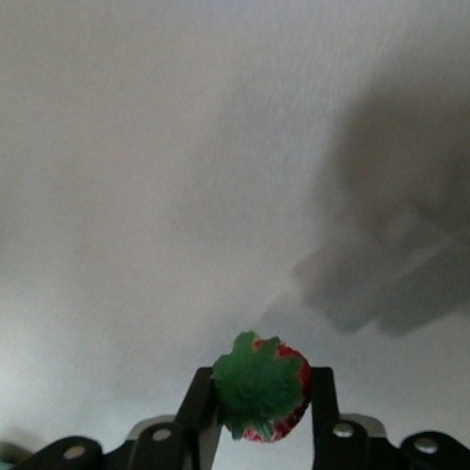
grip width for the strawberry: 28 mm
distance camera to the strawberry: 140 mm
